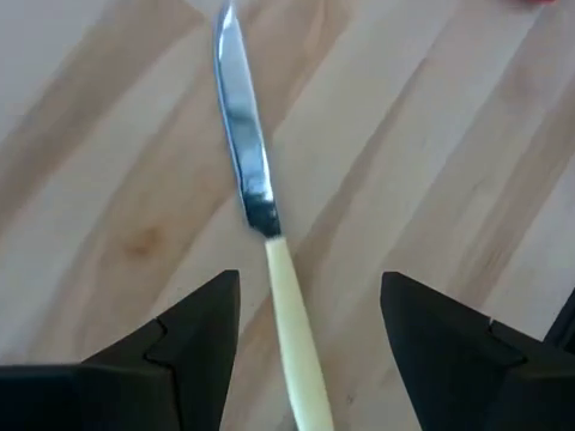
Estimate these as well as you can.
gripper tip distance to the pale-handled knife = 11.2 centimeters
